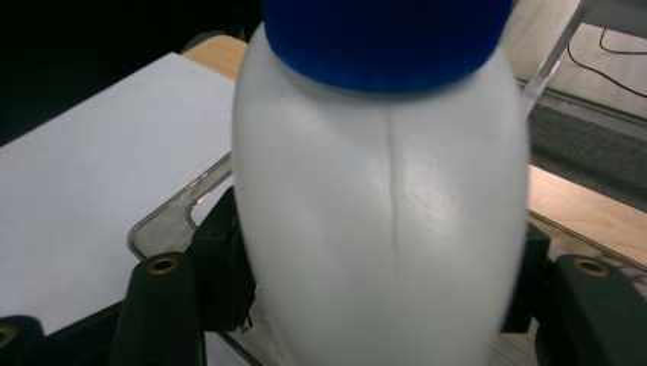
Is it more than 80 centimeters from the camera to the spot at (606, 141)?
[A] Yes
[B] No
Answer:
A
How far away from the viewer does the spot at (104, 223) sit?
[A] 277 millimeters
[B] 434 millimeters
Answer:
A
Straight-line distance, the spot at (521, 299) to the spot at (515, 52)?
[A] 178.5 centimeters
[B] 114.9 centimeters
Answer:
A
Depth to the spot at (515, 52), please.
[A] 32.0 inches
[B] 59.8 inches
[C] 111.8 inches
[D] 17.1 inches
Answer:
B
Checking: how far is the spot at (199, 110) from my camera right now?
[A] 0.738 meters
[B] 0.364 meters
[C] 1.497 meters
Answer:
B
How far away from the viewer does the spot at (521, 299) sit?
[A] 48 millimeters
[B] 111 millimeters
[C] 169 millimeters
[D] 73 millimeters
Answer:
D
